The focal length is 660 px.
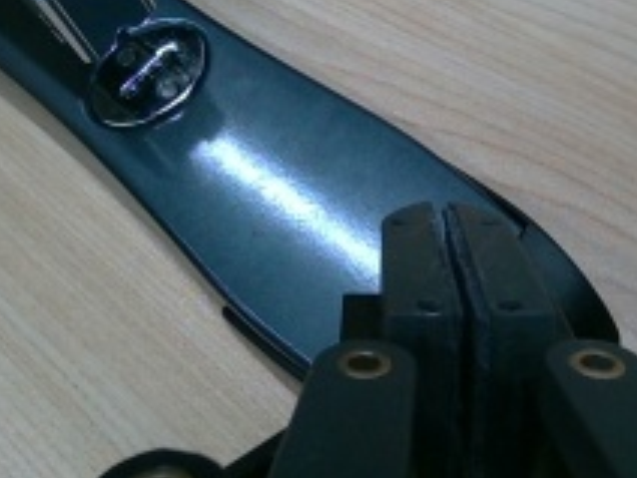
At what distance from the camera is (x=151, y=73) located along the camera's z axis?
0.143m

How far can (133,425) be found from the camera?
130 mm

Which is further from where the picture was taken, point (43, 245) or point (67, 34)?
point (43, 245)

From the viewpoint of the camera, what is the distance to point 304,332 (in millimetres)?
101

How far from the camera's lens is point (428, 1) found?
157 millimetres

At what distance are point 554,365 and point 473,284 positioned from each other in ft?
0.052

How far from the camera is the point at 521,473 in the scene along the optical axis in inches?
2.91

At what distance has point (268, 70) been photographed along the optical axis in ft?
0.468

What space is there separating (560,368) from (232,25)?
0.128 meters

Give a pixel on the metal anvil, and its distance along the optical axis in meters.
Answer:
[148, 67], 0.143 meters

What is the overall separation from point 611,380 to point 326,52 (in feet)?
0.372

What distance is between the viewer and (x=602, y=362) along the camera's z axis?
0.068 m

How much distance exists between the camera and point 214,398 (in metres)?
0.129

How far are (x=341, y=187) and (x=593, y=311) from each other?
51 millimetres

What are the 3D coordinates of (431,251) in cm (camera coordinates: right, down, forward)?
(1.5, 0.2, 8.7)

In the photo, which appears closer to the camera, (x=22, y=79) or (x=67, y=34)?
(x=67, y=34)

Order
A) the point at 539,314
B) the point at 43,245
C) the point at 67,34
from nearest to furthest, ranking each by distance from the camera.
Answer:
1. the point at 539,314
2. the point at 67,34
3. the point at 43,245

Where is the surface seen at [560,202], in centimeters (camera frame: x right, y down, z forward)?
(5.0, -0.7, 13.1)
